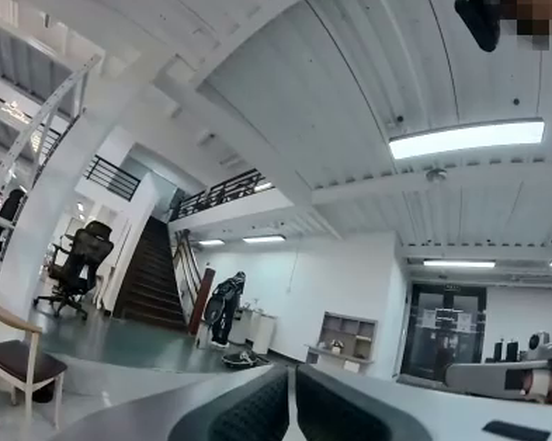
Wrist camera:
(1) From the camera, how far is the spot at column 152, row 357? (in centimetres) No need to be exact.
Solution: In camera coordinates, the spot at column 152, row 357 has a depth of 166 cm.
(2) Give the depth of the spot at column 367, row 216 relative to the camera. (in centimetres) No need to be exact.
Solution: The z-distance from the camera to the spot at column 367, row 216 is 327 cm.
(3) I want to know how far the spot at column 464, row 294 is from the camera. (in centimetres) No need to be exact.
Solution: The range from the camera to the spot at column 464, row 294 is 380 cm.
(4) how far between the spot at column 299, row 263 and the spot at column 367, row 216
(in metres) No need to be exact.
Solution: A string stretched from the spot at column 299, row 263 to the spot at column 367, row 216 would measure 1.64 m.
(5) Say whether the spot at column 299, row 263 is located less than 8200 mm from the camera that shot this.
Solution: yep
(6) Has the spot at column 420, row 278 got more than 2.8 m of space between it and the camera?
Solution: yep
